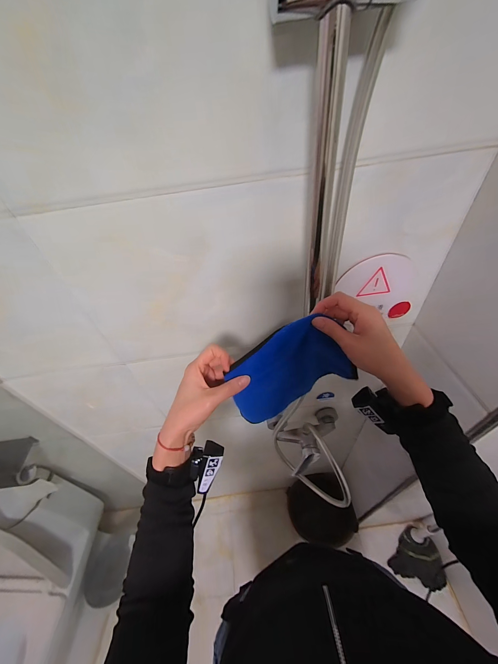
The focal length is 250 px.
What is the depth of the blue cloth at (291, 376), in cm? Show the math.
Edges: (233, 401), (342, 350)
Physical span: about 18.4 cm
Span in pixels = sqrt((342 - 233)^2 + (401 - 350)^2) = 120 px
Distance from the camera = focal length * physical span / span in pixels = 250 * 18.4 / 120 = 38.3 cm
